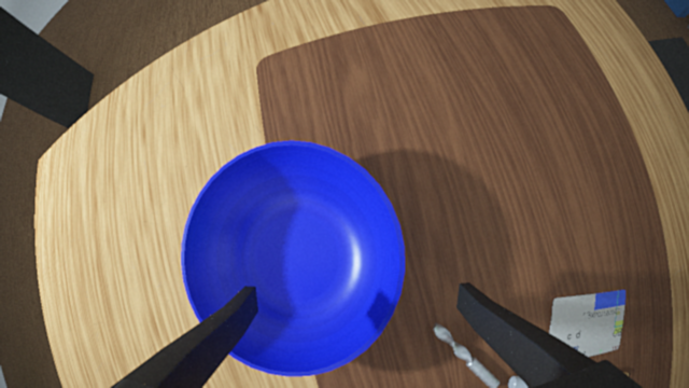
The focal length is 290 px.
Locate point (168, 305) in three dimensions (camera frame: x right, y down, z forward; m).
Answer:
(-0.157, 0.100, 0.214)

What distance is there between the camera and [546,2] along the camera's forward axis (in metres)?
0.226

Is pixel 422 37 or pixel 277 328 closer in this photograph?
pixel 277 328

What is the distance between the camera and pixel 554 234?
0.181 meters

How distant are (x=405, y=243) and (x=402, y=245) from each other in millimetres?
42

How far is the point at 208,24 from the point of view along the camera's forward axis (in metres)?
1.262

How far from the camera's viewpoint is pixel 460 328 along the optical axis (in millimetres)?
179

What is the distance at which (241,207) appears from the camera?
8.05 inches

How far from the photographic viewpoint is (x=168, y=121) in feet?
0.837

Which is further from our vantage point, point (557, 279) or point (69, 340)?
point (69, 340)

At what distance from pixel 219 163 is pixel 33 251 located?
236.4 centimetres

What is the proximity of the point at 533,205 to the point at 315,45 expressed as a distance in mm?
230

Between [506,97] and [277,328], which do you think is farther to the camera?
[506,97]

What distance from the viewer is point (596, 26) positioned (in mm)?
212

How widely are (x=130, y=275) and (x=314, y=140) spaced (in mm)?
224

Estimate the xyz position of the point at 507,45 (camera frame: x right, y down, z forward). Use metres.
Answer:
(0.153, -0.139, 0.219)

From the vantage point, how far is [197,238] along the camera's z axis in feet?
0.610
